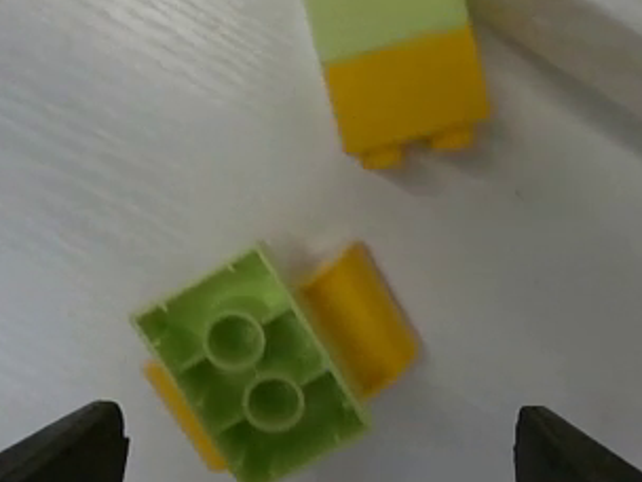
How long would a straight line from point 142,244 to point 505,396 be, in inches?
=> approx. 4 inches
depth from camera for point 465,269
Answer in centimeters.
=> approx. 21 centimeters
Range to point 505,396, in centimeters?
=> approx. 22 centimeters
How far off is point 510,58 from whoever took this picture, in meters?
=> approx. 0.20 meters
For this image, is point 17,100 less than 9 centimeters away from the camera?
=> no
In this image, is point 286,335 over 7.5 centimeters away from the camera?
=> yes
